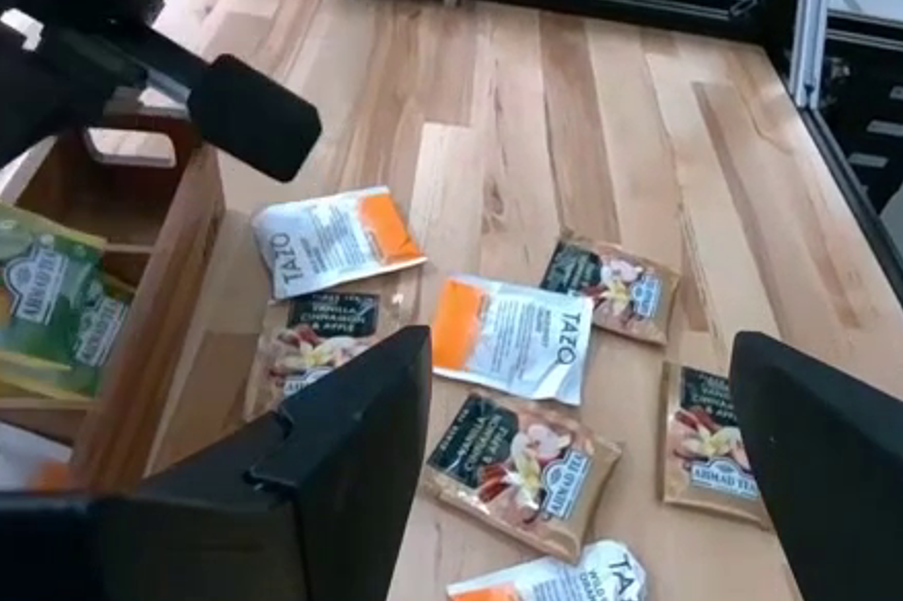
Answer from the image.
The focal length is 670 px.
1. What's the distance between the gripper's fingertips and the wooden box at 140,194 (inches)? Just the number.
13.0
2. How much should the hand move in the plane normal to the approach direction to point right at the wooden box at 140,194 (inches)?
left 8.7 and down 1.5
